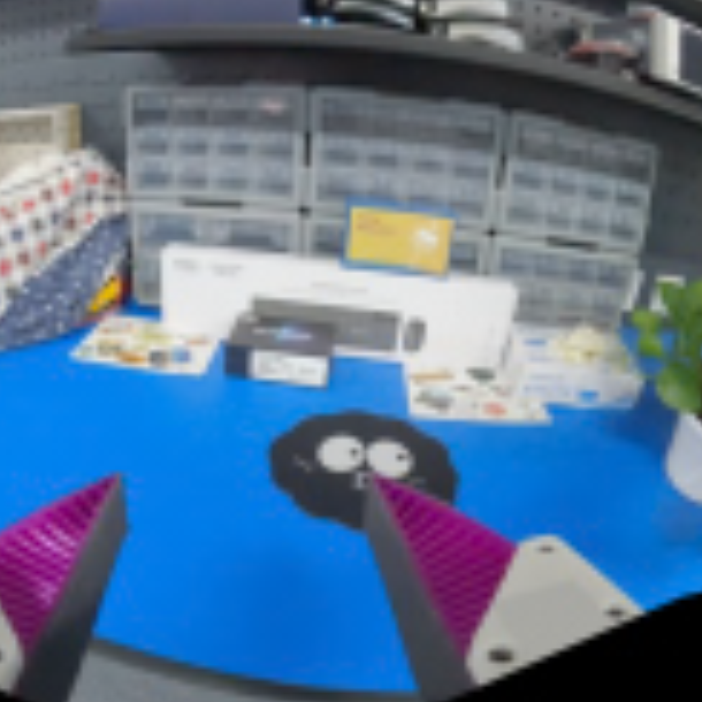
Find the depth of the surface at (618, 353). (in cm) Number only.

72.6

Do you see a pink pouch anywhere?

No.

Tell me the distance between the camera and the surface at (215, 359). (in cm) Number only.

72.5

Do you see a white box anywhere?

Yes.

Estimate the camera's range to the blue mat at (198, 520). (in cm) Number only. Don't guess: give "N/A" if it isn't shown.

45.8

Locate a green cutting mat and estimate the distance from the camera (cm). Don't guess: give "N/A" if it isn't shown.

N/A

